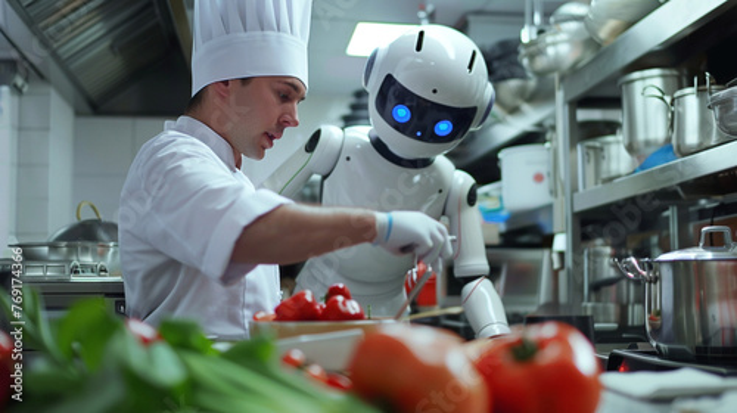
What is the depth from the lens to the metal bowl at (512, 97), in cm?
321.5
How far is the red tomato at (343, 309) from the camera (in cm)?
82.2
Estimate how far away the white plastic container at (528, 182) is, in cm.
316.0
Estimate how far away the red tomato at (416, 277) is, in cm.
150.9
